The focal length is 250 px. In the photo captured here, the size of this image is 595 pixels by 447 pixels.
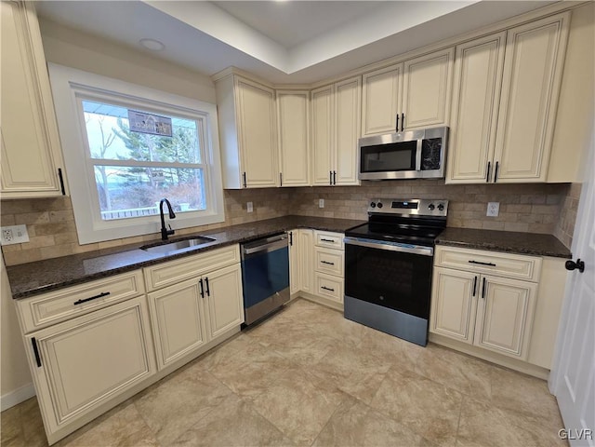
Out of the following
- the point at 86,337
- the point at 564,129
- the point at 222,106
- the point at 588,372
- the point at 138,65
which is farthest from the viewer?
the point at 222,106

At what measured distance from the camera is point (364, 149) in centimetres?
244

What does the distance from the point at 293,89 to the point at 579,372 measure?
306cm

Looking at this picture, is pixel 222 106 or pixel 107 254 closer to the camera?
pixel 107 254

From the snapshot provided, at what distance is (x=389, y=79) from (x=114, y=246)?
2733 millimetres

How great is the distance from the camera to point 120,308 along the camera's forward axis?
1507mm

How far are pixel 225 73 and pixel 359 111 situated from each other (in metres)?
1.34

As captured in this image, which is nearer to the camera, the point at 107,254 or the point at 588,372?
the point at 588,372

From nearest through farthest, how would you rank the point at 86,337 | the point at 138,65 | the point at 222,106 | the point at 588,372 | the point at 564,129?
1. the point at 588,372
2. the point at 86,337
3. the point at 564,129
4. the point at 138,65
5. the point at 222,106

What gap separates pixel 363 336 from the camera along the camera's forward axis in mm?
2248

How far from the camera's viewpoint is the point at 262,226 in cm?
266

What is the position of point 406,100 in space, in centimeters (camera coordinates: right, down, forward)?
(96, -108, 218)

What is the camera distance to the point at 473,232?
212 centimetres

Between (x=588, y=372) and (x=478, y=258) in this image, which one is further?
(x=478, y=258)

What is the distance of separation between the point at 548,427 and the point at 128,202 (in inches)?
126

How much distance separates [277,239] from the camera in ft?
8.19

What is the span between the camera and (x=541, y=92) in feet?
5.49

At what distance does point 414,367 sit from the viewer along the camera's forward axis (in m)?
1.87

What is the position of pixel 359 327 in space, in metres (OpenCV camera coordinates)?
(0.60, 1.00, 2.39)

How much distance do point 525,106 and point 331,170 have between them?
5.31ft

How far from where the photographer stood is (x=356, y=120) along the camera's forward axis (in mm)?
2498

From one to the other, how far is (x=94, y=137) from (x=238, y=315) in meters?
1.82

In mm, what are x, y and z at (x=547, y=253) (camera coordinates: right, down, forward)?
(1587, 192, 1572)
